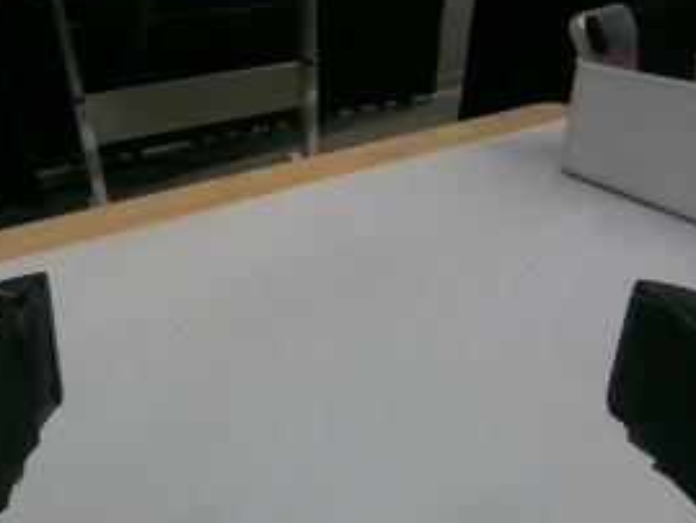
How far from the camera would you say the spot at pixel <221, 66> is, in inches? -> The spot at pixel <221, 66> sits about 77 in away.
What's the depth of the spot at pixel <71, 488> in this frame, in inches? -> It's 9 in away.
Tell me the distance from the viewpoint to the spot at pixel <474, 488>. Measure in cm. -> Roughly 24 cm from the viewpoint.
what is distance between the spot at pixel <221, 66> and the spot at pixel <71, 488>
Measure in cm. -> It comes to 194 cm.
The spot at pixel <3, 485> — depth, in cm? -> Around 7 cm.
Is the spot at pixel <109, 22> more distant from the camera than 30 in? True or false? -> True.
